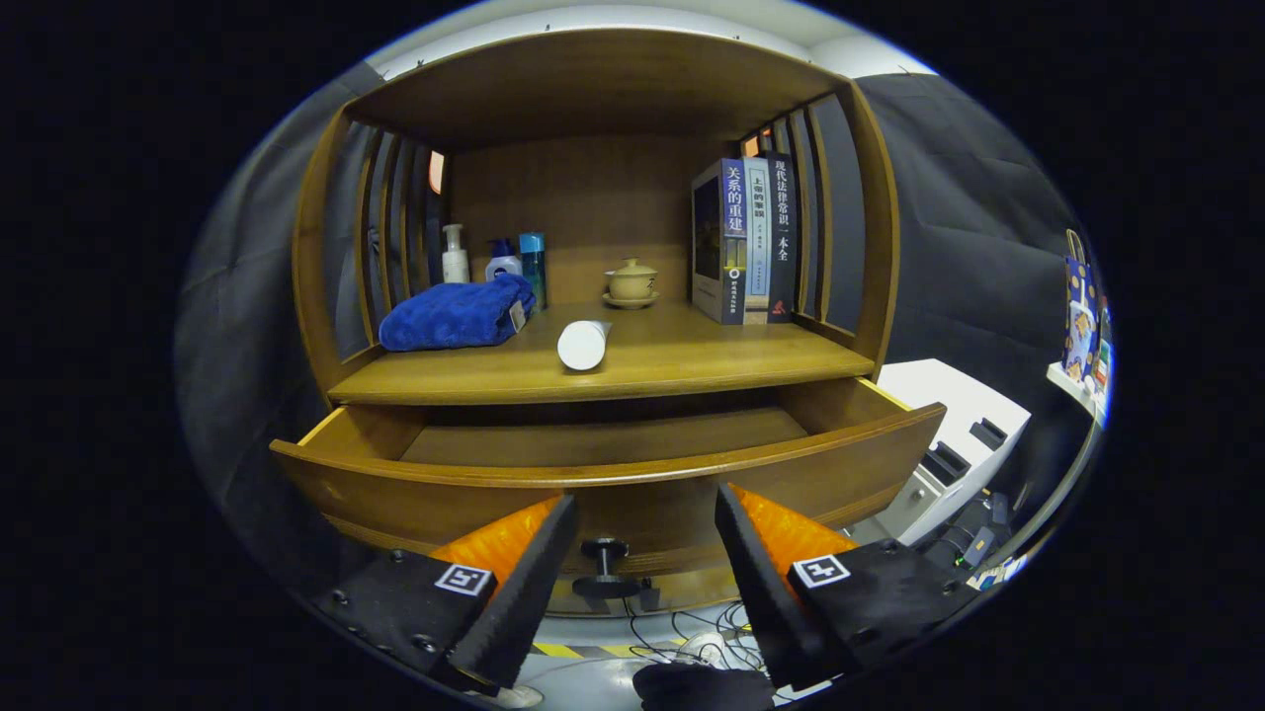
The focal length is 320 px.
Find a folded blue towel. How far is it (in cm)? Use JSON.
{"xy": [457, 314], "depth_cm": 31.5}
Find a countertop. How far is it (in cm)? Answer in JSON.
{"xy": [692, 365], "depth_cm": 27.3}
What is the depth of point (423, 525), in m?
0.139
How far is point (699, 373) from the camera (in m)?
0.256
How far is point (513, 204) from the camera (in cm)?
48.5
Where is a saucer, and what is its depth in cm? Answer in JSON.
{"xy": [632, 303], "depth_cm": 49.4}
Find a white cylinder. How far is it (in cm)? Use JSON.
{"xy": [583, 344], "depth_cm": 25.1}
